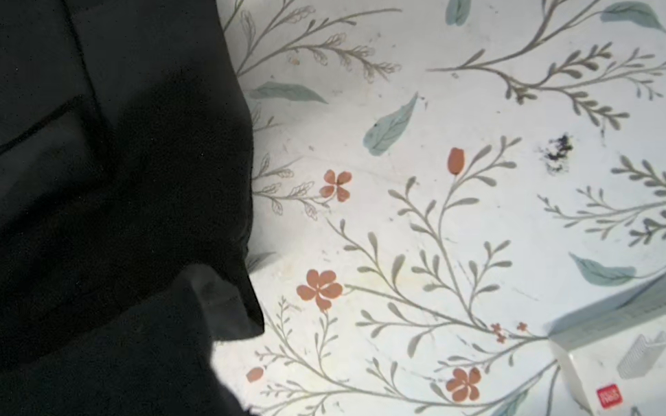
The actual distance between the spot at pixel x=125, y=36 and the small white box at x=635, y=353 is close to 25.5 centimeters.
Looking at the spot at pixel x=125, y=36 and the small white box at x=635, y=353, the camera sits closer to the spot at pixel x=125, y=36.
In the depth comparison of the spot at pixel x=235, y=217 and the spot at pixel x=654, y=289, the closer one is the spot at pixel x=235, y=217.
Relative to the camera, the spot at pixel x=159, y=119 sits at a depth of 20.2 centimeters.
The spot at pixel x=288, y=335 appears at a camera distance of 22.6 centimeters.
In camera coordinates, the spot at pixel x=494, y=329 has a depth of 23.6 centimeters.
From the viewpoint of this photo, the spot at pixel x=328, y=230 is 22.2 centimeters away.
